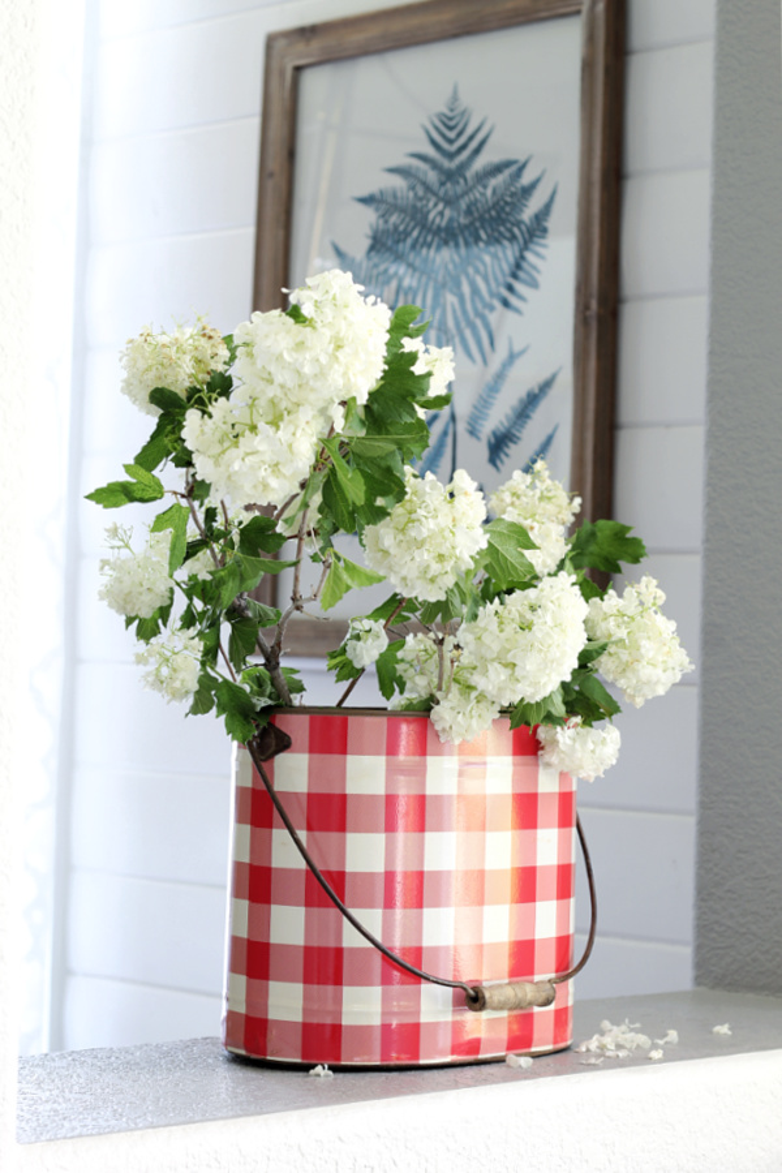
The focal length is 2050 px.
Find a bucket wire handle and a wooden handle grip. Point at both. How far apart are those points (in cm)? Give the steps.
Bucket wire handle: at (471, 993), depth ~ 129.0 cm
Wooden handle grip: at (512, 996), depth ~ 130.1 cm
Difference in the image plane ~ 2.7 cm
Depth difference = 130.1 - 129.0 = 1.1 cm
Straight-line distance = sqrt(difference in the image plane**2 + depth difference**2) = sqrt(2.7**2 + 1.1**2) = 2.9 cm
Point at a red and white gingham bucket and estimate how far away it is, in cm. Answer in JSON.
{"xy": [405, 886], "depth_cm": 127.7}
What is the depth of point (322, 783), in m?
1.276
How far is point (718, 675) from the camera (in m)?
1.676
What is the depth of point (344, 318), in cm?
117.5
